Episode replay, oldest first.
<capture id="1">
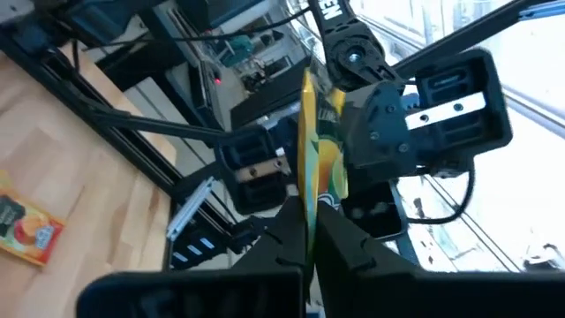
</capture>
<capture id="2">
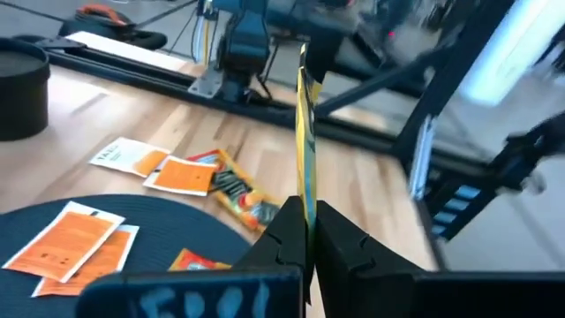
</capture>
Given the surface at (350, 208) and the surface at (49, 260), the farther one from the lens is the surface at (350, 208).
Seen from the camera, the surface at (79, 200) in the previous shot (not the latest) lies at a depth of 40.7 centimeters.
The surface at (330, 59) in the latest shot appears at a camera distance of 84.6 centimeters.
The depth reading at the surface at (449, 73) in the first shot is 18.1 centimeters.
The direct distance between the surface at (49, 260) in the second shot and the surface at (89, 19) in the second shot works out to 147.1 centimeters.
